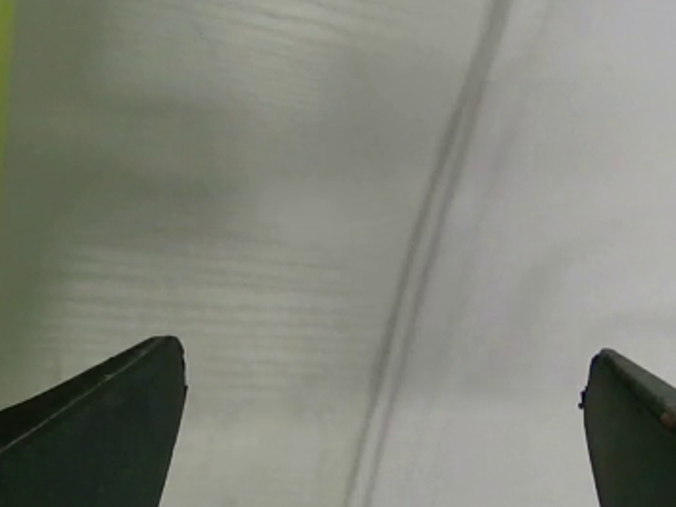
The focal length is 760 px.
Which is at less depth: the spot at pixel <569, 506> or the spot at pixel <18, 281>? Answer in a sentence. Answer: That would be the spot at pixel <18, 281>.
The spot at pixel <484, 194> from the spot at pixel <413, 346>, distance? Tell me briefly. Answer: Close to 5.0 cm.
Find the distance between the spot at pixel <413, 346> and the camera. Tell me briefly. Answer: Close to 22.7 cm.
